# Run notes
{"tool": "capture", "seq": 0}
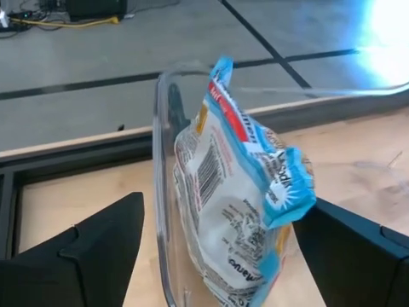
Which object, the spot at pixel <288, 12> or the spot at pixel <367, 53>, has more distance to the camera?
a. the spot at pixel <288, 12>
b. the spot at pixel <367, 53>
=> a
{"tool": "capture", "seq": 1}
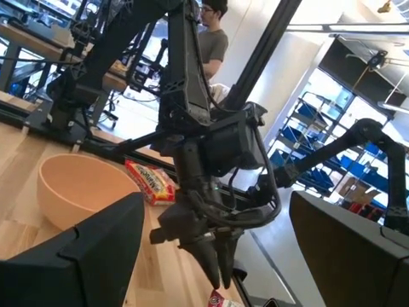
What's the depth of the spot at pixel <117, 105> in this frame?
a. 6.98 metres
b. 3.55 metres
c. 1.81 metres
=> b
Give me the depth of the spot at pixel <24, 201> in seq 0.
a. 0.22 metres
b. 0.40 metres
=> a
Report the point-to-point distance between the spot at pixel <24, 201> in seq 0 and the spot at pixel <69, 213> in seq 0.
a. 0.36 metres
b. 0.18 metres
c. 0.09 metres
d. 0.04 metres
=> d
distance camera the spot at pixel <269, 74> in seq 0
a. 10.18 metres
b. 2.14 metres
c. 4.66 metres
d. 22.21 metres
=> b
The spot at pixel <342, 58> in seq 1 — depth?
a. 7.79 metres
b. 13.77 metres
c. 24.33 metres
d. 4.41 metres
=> d
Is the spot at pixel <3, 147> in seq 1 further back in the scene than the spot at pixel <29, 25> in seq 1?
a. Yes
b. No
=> b
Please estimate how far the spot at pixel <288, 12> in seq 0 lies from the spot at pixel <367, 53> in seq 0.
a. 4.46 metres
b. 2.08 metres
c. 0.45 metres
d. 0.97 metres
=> d
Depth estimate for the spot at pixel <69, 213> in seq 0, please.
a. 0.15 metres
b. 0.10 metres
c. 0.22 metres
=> c
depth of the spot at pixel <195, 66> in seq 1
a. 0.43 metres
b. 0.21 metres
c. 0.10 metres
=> a
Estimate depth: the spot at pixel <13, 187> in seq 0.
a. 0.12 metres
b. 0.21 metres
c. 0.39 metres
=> b
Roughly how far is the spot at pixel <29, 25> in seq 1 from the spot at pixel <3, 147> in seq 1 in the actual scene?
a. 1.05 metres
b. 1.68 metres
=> b
